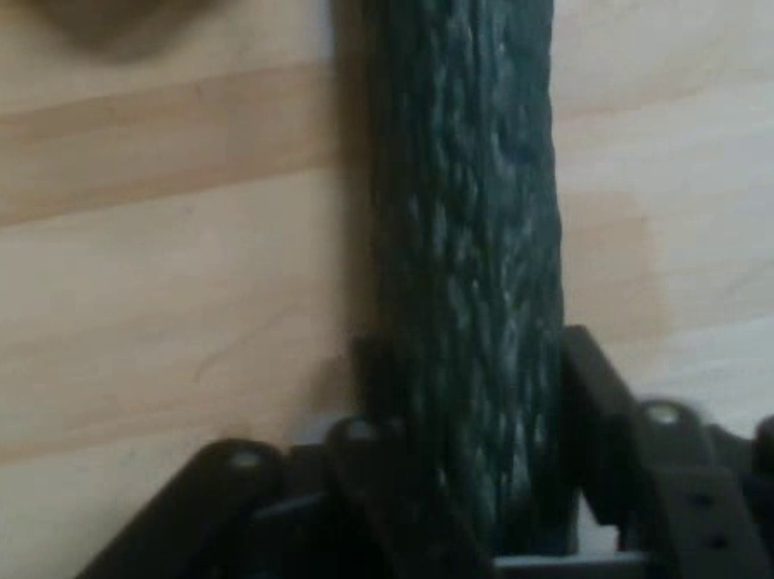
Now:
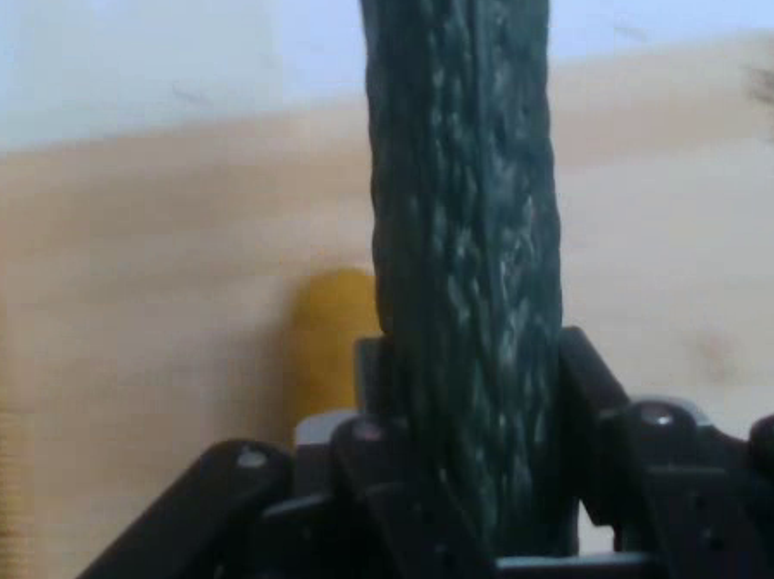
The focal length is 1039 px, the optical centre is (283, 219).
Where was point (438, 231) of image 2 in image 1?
moved
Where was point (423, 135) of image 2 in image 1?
moved
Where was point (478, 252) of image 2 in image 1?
moved
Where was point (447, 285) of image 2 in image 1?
moved
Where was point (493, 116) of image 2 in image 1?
moved
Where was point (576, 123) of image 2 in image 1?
out of view
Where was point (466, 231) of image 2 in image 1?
moved
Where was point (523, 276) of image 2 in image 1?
moved
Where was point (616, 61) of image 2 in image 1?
out of view
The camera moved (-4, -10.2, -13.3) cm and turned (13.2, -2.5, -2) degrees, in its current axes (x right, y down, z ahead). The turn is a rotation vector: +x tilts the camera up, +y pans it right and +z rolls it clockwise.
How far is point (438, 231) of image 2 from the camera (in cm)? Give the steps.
Same point in image 1: it moved, so can't triangulate
Depth by eye ≈ 15.4 cm
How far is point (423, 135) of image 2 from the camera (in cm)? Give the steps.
Same point in image 1: it moved, so can't triangulate
Depth by eye ≈ 15.6 cm
